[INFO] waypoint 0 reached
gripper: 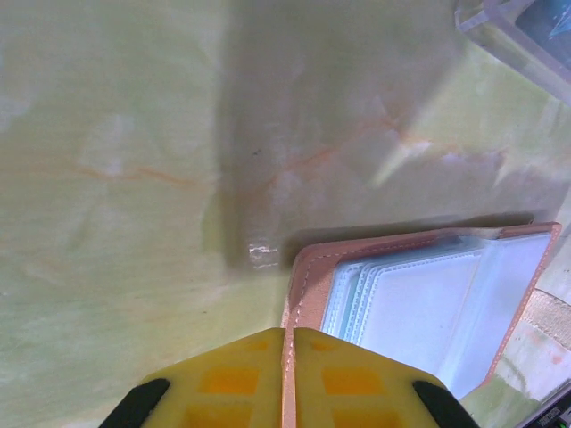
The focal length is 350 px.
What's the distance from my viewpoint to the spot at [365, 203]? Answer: 10.5 cm
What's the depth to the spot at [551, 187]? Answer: 17.0 cm
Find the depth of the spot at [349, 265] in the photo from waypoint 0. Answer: 10.0 cm
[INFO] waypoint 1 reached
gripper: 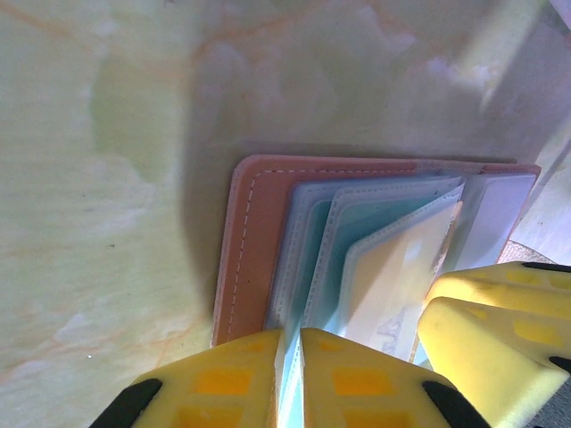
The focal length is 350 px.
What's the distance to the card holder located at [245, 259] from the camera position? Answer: 8.0 cm
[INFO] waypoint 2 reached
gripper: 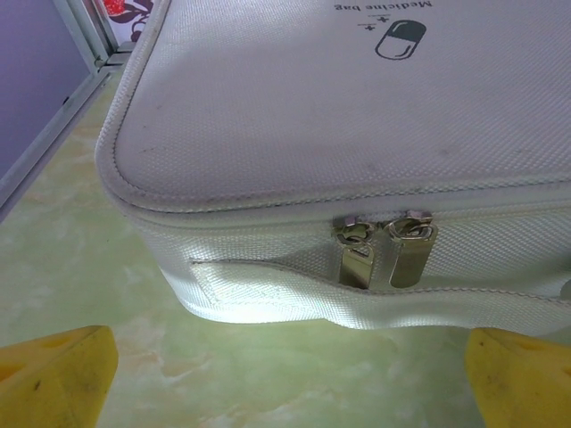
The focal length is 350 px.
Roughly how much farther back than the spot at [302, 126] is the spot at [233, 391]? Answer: 3.5 cm
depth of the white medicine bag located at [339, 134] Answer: 11.3 cm
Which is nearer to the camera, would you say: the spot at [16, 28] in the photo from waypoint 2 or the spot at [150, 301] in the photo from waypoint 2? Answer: the spot at [150, 301] in the photo from waypoint 2
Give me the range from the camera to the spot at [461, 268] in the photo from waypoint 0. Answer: 12.6 cm
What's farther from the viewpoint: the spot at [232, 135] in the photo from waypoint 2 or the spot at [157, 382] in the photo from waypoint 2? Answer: the spot at [157, 382] in the photo from waypoint 2
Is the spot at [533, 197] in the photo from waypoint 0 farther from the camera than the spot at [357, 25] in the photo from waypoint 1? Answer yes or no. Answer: yes
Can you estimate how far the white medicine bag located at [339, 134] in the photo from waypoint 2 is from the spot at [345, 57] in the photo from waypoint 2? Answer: 5.1 cm
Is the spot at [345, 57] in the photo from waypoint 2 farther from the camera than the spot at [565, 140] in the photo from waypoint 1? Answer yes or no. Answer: no
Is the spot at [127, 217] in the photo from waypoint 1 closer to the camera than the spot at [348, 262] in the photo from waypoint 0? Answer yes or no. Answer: yes
